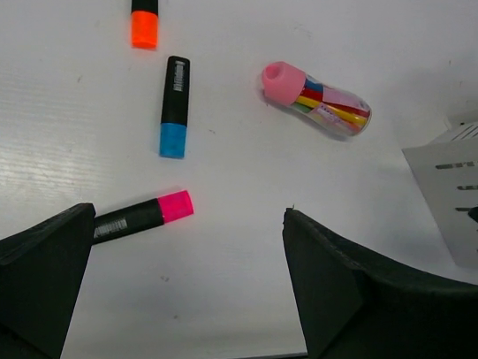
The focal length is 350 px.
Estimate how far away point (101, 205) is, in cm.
32.9
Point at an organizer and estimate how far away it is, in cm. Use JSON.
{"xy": [448, 190], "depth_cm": 43.6}
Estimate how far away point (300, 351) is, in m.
0.390
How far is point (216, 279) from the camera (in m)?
0.363
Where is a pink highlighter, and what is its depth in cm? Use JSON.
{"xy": [143, 215], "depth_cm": 32.6}
